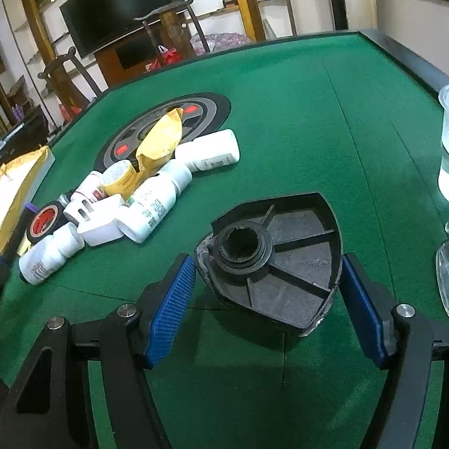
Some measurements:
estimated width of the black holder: 5.9 cm
